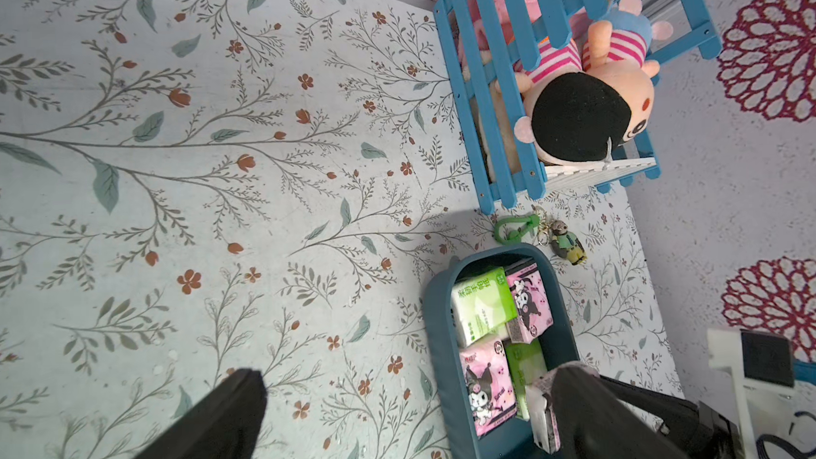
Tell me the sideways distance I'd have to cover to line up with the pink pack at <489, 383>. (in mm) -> right: 69 mm
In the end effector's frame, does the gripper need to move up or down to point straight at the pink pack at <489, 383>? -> down
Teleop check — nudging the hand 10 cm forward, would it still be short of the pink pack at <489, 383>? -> yes
